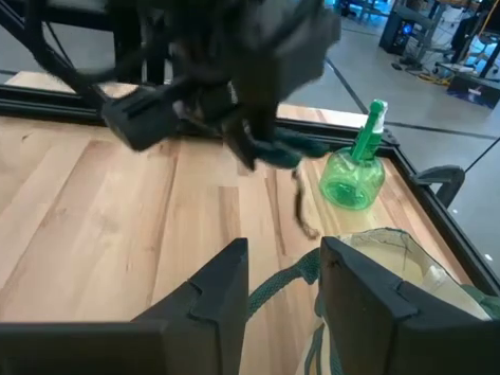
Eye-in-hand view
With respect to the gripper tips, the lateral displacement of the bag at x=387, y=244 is 8.9 cm right.
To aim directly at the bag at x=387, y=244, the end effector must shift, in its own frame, down.
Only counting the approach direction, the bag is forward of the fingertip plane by 13.2 cm.
